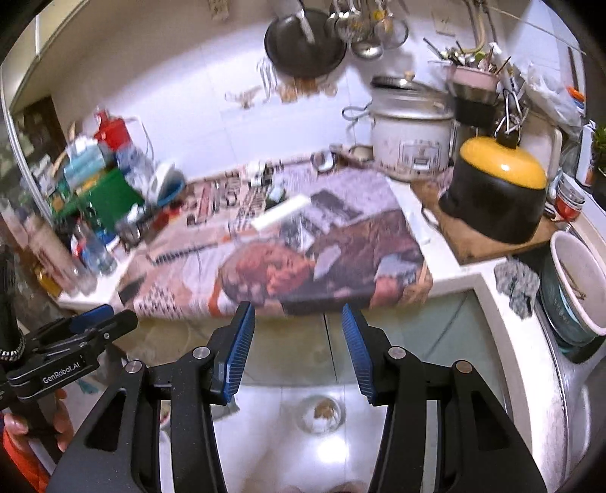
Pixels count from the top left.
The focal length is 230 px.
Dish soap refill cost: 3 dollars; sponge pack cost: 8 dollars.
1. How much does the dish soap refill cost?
3 dollars.
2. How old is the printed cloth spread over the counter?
I can't tell its age from the photo.
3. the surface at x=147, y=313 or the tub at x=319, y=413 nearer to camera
That's the surface at x=147, y=313.
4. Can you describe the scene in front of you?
I'm looking at a cluttered kitchen corner with white tiled walls and a counter partly covered by a printed cloth. Pots, bottles and other kitchen items crowd the counter, and pans and utensils hang on the wall. My open gripper is in the foreground, and there is a shiny pale floor below.
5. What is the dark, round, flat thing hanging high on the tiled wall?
It's a frying pan.
